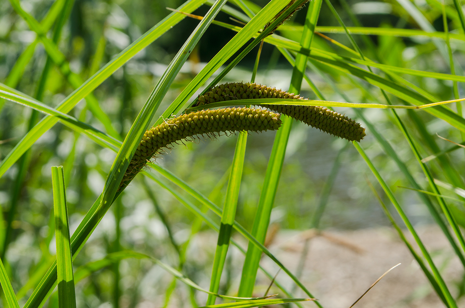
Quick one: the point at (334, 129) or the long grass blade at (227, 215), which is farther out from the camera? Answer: The long grass blade at (227, 215) is further away.
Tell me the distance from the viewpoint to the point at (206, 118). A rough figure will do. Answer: Around 10 centimeters.
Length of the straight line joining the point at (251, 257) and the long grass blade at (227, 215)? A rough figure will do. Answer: About 3 centimeters, straight-line.
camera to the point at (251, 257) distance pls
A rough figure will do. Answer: 16 centimeters from the camera.
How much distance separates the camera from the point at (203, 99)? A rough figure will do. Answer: 12 centimeters from the camera.
